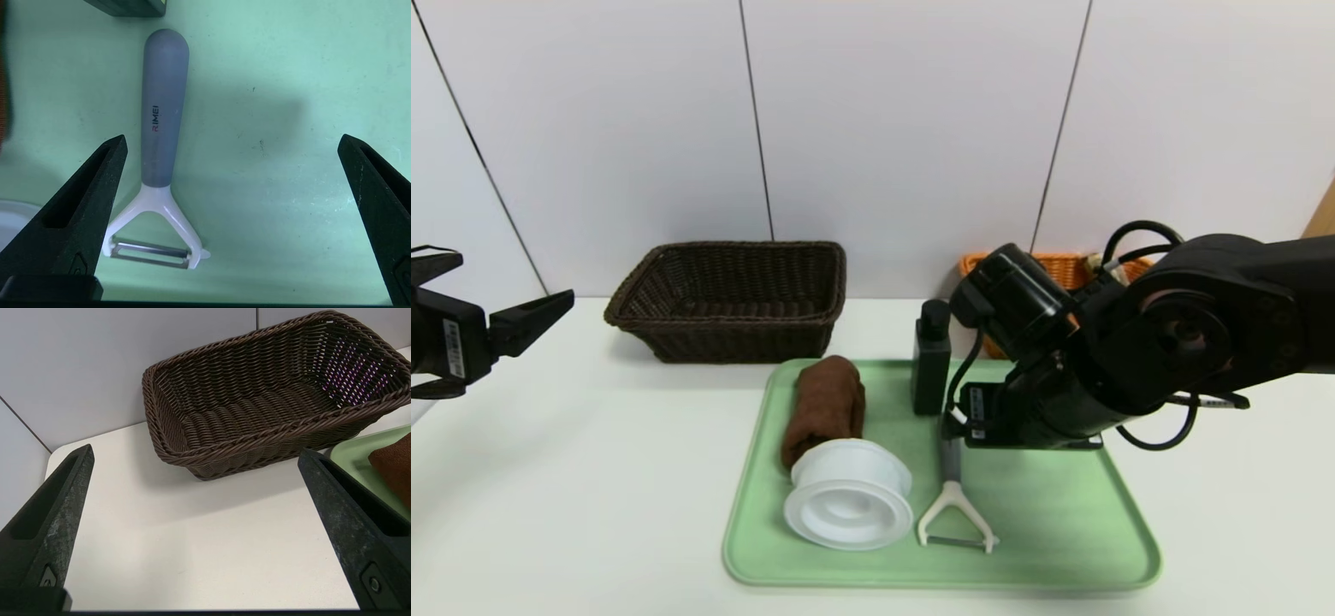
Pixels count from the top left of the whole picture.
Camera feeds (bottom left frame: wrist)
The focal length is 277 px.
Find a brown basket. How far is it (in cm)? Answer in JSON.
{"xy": [277, 393], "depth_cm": 44.5}
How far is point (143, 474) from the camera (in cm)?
42.7
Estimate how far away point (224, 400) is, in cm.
45.5
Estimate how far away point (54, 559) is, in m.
0.077
